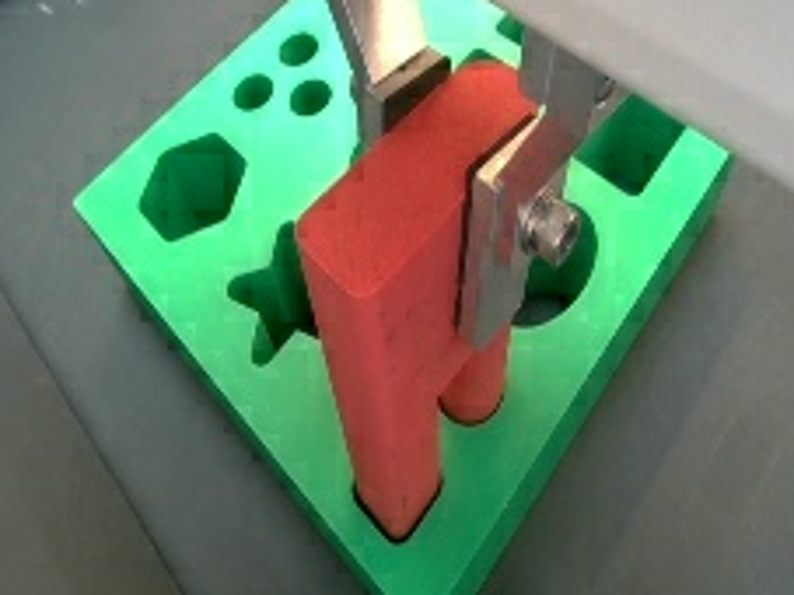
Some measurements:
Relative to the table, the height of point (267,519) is 0 mm.
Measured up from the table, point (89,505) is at 20 mm.
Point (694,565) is 0 mm above the table.
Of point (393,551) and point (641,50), point (641,50) is higher.
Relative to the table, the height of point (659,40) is 189 mm.
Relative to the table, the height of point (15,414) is 28 mm.
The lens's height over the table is 232 mm.
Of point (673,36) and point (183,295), point (673,36) is higher.
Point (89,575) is 31 mm above the table.
